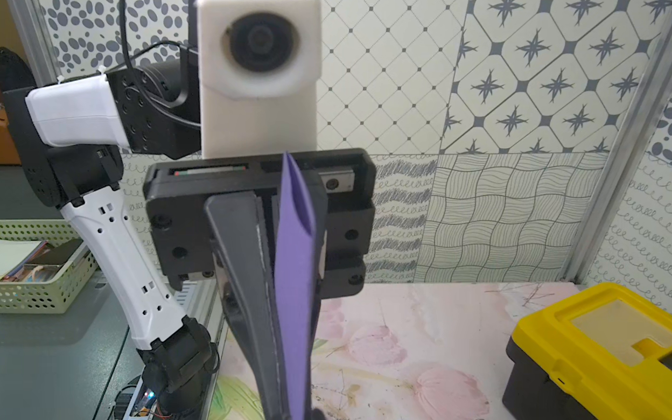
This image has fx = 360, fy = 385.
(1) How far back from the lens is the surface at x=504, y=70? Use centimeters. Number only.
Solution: 65.8
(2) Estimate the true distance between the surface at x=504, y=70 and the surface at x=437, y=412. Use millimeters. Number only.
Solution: 528
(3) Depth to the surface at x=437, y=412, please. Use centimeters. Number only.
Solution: 56.1
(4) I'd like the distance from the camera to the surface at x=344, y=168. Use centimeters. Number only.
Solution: 17.0
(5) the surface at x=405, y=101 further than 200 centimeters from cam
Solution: No
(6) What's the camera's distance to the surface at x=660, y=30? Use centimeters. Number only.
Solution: 65.7
